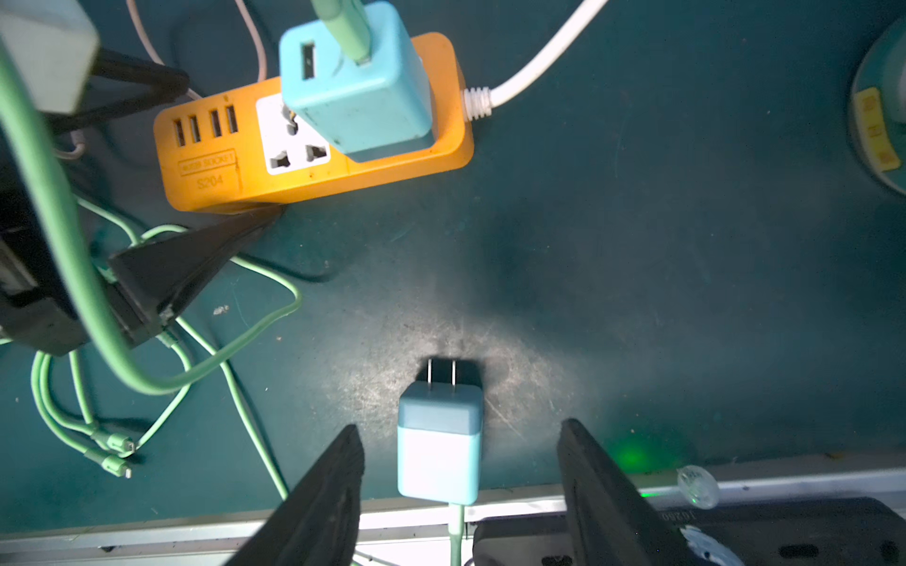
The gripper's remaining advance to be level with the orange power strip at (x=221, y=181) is 9.5 cm.
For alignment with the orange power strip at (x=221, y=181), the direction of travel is left.
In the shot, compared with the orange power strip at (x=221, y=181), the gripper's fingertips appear lower.
